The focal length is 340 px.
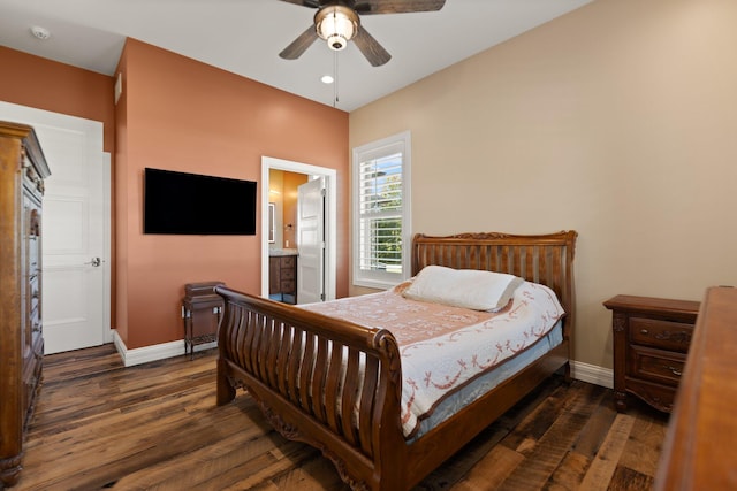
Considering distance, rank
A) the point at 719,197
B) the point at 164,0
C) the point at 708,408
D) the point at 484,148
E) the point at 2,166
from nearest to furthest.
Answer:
1. the point at 708,408
2. the point at 2,166
3. the point at 719,197
4. the point at 164,0
5. the point at 484,148

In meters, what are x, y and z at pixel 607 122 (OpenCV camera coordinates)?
(1.86, -0.96, 2.63)

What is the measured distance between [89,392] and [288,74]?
3.51m

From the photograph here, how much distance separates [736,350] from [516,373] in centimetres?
171

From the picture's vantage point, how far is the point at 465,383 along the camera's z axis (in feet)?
5.50

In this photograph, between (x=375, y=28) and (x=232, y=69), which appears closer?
(x=375, y=28)

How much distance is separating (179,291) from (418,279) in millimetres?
2393

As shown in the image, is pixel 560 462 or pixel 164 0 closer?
pixel 560 462

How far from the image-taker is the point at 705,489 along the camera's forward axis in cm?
25

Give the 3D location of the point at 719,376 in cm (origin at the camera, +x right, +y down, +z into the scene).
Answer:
(46, 17, 44)

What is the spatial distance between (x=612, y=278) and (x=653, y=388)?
803 millimetres

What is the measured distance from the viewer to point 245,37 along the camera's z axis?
10.2 feet

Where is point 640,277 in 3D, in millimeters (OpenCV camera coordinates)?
(2010, 238, 2496)

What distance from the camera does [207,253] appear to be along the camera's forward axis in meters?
3.62

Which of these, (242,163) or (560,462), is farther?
(242,163)

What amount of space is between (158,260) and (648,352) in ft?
13.3

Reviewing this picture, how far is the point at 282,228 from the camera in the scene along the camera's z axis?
7047 millimetres

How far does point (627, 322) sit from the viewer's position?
227 cm

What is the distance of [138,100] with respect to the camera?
10.3 ft

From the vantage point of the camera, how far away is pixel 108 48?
10.6ft

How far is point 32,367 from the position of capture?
2.07 meters

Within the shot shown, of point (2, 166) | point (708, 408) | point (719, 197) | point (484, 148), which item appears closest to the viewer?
point (708, 408)

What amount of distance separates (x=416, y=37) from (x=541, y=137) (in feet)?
4.79
